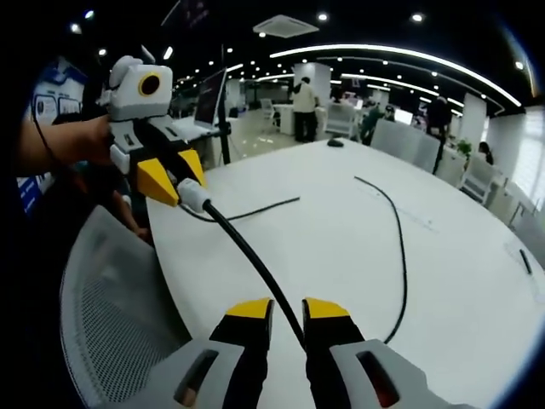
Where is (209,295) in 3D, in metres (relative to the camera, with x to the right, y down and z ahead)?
(-0.116, 0.135, 0.256)

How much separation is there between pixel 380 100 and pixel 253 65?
4.330 meters

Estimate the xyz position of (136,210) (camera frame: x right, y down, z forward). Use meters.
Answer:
(-0.766, -0.012, 0.738)

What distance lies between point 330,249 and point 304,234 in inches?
2.57

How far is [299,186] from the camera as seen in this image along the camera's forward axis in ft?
1.805

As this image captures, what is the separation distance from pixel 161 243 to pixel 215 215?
1.040ft

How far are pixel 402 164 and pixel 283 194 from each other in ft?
2.572

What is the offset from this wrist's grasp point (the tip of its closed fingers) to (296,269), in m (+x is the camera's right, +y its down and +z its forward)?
(0.025, 0.039, 0.181)

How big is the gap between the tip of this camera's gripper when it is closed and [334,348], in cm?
7.8

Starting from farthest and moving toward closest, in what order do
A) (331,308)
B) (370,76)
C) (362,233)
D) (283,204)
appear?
(370,76) → (283,204) → (362,233) → (331,308)

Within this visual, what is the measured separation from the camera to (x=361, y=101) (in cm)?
295.2

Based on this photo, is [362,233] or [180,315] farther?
[362,233]

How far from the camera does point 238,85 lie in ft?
15.772

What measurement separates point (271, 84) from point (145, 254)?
6.478 meters

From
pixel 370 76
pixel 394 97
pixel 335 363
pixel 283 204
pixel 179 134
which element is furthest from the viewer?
pixel 370 76

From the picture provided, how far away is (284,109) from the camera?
3808 millimetres

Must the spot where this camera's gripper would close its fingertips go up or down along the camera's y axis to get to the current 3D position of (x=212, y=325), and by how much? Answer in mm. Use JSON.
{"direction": "down", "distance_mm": 105}

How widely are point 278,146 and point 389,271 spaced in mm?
3393

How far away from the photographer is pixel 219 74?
1.675 ft

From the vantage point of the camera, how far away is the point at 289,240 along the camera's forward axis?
363 millimetres

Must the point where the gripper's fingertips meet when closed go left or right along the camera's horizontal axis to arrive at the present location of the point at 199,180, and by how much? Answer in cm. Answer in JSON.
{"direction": "left", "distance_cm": 7.5}

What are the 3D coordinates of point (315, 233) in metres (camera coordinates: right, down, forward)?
(0.075, 0.046, 0.381)

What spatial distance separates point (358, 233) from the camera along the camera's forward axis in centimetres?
38.1

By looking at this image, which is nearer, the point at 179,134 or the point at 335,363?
the point at 335,363

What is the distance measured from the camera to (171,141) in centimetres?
15.1

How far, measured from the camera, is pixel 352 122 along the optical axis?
2603 millimetres

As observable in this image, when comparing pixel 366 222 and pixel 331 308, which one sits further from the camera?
pixel 366 222
